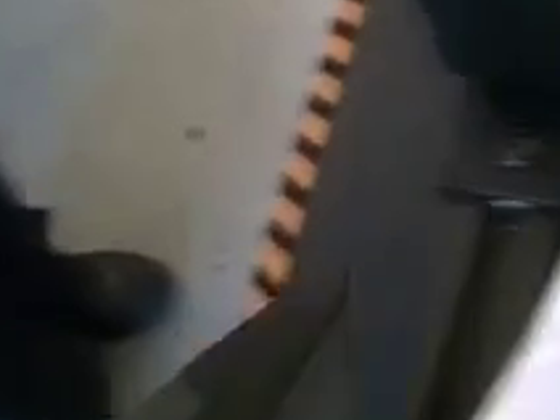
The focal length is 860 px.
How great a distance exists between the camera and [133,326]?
1.118 metres

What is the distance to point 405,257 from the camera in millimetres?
155

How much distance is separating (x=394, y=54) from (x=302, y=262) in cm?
4.7

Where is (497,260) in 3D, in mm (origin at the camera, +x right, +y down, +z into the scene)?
(39, 9, 148)

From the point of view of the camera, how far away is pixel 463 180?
15.4cm

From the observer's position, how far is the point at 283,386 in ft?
0.239

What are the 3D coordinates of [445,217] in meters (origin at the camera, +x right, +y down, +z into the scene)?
(0.030, 0.001, 0.154)

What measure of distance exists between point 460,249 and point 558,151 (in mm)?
25

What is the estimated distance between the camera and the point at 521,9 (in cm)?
12.4

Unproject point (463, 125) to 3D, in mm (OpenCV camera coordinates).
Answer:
(35, -16, 158)

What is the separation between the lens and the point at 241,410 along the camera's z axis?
0.069 m

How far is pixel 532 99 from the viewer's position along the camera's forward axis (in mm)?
142

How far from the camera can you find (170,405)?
7.1cm

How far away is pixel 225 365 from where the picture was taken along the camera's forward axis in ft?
0.255
